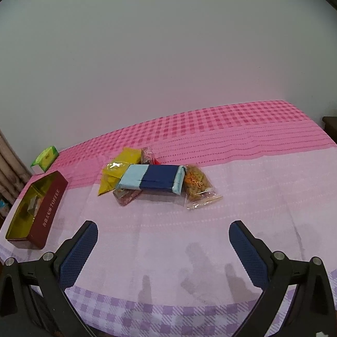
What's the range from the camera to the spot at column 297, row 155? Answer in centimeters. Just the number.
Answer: 24.7
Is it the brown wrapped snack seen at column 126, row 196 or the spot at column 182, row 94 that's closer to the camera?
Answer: brown wrapped snack seen at column 126, row 196
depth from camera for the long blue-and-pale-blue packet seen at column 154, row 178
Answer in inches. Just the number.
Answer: 10.3
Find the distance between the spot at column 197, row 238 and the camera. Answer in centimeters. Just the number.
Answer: 20.1
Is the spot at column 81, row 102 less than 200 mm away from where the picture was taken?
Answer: No
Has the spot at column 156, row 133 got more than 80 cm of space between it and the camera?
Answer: No
